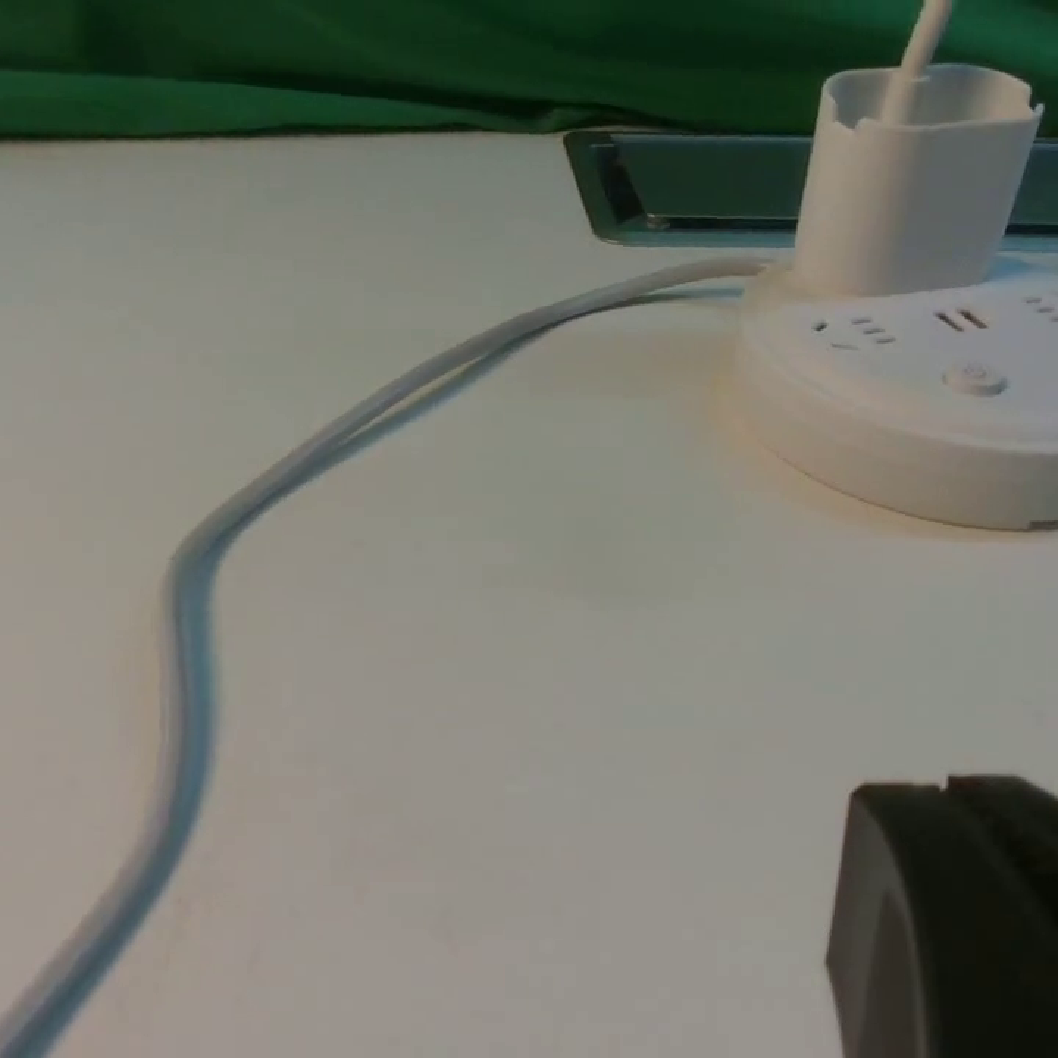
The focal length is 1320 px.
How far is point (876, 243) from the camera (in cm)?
41.9
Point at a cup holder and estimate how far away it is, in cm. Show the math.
Location: (910, 178)
Endpoints: (814, 135), (1022, 178)
Apparent size = sqrt((1022 - 814)^2 + (178 - 135)^2) = 212 px
Physical size ≈ 6.6 cm
Distance = focal length * physical size / apparent size = 1320 * 6.6 / 212 = 41.1 cm
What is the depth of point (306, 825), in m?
0.293
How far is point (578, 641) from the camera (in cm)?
34.5
